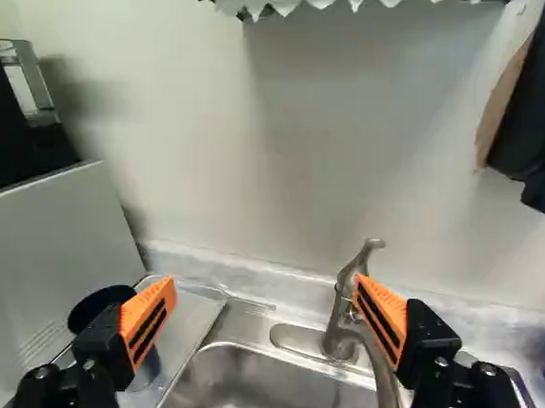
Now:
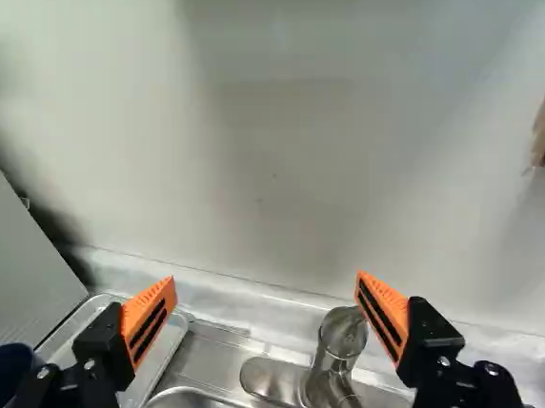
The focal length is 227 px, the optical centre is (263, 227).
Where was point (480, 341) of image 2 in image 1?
[462, 308]
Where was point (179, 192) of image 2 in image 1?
[231, 190]
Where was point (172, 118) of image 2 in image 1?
[236, 138]
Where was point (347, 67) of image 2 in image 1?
[352, 108]
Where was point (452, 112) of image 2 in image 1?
[418, 135]
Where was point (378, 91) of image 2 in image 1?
[372, 123]
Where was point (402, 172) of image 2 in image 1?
[390, 174]
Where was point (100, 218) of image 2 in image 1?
[163, 212]
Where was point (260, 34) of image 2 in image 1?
[300, 89]
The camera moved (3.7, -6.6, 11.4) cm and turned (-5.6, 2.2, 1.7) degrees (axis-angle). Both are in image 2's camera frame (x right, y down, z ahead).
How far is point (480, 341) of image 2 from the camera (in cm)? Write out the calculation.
In image 1: (462, 308)
Lens distortion: too large to triangulate
Estimated depth ≈ 30.5 cm
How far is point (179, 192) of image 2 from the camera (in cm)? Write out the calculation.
In image 1: (231, 190)
Lens distortion: small
Without the rotation = (231, 190) rotated by (5.6, -2.2, -1.7) degrees = (220, 168)
Shift in x = 220 − 179 = 41 px
Pixels from centre = 220 − 263 = -43 px
Depth = (focal length × move right − pixels from centre × move ahead) ÷ shift = (227 × 3.7 − (-43) × 11.4) ÷ 41 = (839.9 − (-490.2)) ÷ 41 = 1330.1 ÷ 41 = 32.4 cm
